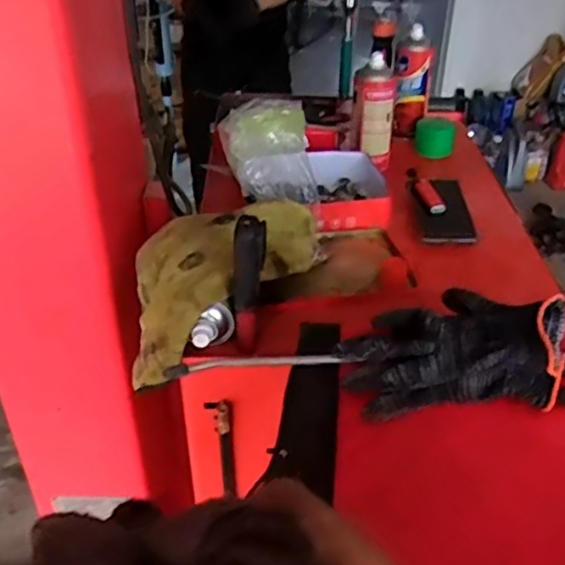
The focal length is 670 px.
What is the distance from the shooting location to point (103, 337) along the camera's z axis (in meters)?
0.849

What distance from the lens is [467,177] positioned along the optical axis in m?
1.087

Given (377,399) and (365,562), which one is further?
(377,399)

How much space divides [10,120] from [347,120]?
0.563 metres

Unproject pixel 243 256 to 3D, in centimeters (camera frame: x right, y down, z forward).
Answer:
(-3.8, -2.5, 65.9)

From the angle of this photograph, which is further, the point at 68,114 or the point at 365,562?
the point at 68,114

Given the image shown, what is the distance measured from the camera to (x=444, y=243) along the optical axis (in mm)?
896

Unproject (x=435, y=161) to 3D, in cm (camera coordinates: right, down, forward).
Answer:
(25.8, -20.3, 113.4)

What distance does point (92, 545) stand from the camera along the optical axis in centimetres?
17.4

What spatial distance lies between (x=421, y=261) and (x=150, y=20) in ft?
7.335

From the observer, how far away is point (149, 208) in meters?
0.976

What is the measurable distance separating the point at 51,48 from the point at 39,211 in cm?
18.5

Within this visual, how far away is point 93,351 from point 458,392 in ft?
1.604

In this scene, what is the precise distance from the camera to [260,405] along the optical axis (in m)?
0.727

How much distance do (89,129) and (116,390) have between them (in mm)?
354

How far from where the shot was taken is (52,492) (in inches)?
39.38

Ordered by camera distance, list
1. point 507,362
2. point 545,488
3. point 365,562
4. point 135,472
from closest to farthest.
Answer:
point 365,562 < point 545,488 < point 507,362 < point 135,472

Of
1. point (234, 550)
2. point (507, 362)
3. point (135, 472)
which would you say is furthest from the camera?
point (135, 472)

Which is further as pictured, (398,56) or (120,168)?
(398,56)

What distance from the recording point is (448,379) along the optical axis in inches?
22.18

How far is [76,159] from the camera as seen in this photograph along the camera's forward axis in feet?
2.335

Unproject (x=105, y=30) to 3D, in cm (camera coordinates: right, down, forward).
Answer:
(-19.2, -27.4, 74.8)

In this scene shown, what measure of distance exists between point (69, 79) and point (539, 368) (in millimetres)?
506
